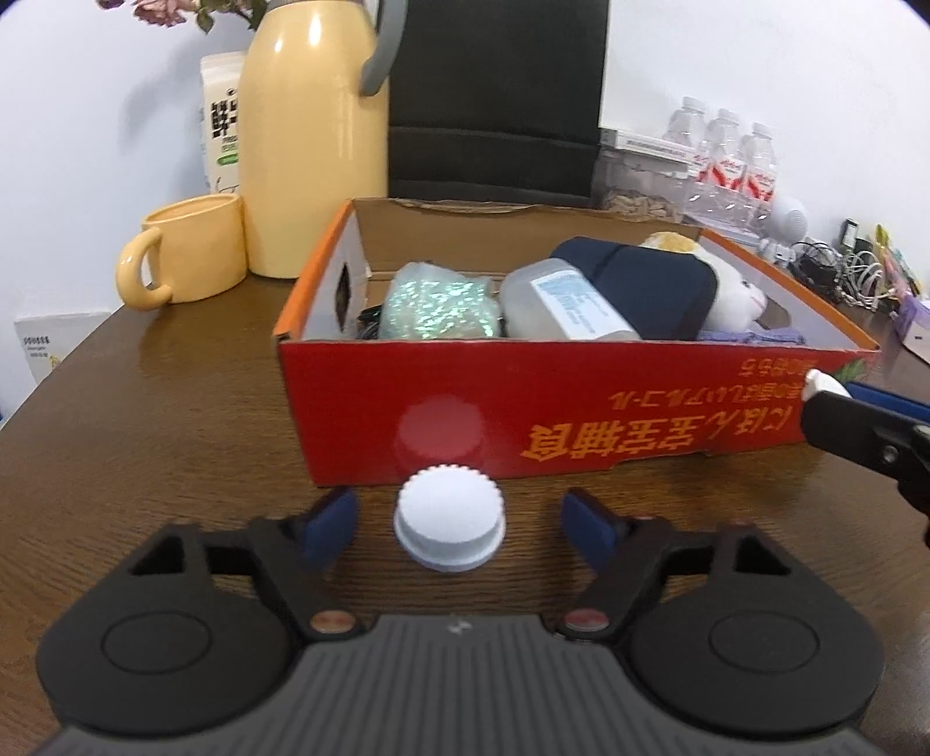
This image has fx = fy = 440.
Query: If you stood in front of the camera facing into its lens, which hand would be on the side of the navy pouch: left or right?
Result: left
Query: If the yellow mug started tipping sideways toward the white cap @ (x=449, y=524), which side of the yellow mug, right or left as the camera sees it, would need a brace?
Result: right
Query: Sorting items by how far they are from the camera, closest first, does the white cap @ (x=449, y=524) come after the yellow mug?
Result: no
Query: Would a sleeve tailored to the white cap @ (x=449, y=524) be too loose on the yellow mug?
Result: no
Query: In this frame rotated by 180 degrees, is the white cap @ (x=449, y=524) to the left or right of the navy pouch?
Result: right
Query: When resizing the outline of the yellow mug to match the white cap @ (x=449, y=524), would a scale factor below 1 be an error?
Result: no
